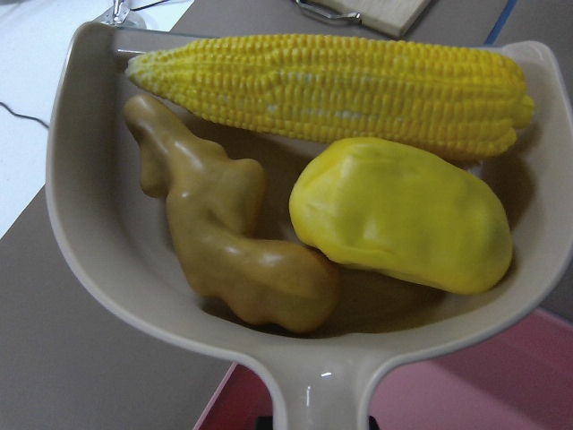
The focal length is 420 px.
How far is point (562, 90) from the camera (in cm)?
18.3
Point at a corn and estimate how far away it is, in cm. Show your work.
Location: (452, 102)
Endpoints: (127, 68), (531, 111)
Size in pixels = sqrt((531 - 127)^2 + (111 - 68)^2) = 406 px
Physical size: about 17.6 cm
Distance = focal length * physical size / size in pixels = 420 * 17.6 / 406 = 18.2 cm
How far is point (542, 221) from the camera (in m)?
0.173
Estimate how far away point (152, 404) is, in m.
0.417
